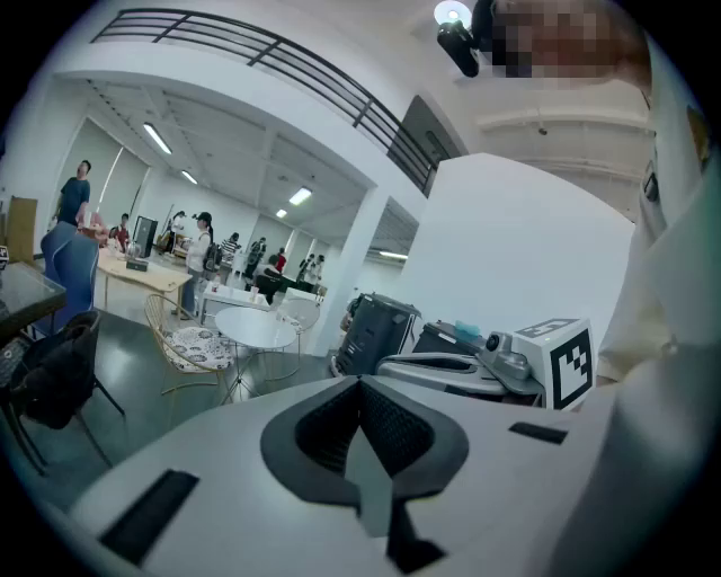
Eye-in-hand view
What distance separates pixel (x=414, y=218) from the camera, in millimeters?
2432 mm
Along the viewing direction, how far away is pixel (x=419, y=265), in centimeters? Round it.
233 cm
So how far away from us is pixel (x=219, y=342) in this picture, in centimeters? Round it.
83 cm
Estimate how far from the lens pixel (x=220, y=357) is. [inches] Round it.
29 in
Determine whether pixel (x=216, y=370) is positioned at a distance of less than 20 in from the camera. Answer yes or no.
no
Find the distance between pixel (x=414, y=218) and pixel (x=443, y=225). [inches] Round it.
18 in
